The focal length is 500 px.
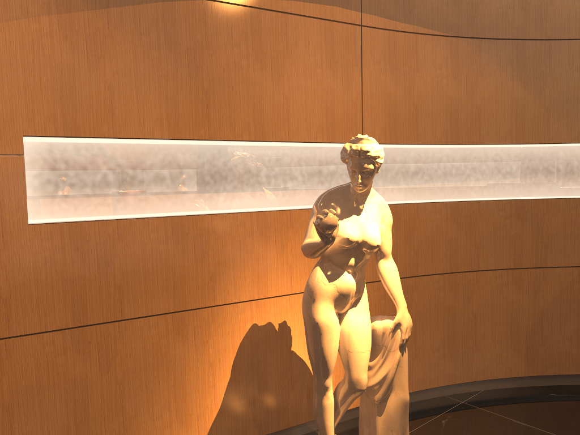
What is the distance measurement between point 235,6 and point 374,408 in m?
2.29

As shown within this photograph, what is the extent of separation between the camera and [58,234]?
238 centimetres

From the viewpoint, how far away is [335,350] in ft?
8.25

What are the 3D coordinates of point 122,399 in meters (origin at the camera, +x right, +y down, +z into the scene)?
(-0.86, 0.93, 2.58)

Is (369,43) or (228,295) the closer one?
(228,295)

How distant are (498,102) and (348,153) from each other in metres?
1.83

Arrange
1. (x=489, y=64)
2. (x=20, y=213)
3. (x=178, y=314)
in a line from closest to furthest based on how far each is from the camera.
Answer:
(x=20, y=213) < (x=178, y=314) < (x=489, y=64)

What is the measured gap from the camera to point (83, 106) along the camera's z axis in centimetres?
241

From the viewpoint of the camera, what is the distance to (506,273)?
12.2 ft

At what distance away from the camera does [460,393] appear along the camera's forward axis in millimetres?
3766

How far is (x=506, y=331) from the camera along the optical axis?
3.76m

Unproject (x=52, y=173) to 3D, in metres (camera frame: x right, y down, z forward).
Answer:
(-1.11, -0.21, 2.36)

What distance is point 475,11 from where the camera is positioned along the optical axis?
353 cm

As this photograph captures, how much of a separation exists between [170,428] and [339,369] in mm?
1126

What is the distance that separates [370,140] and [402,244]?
1.31 metres

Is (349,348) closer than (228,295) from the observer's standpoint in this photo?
Yes

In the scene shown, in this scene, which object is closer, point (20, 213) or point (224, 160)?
point (20, 213)

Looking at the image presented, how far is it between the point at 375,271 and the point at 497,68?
1704 millimetres

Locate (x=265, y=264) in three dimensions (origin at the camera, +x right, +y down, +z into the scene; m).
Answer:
(-0.14, 0.27, 2.95)

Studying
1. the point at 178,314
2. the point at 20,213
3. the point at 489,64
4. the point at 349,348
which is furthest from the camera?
the point at 489,64

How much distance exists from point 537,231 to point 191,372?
2675 millimetres

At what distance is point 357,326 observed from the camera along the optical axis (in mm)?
2524

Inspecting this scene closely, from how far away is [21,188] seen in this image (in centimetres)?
229
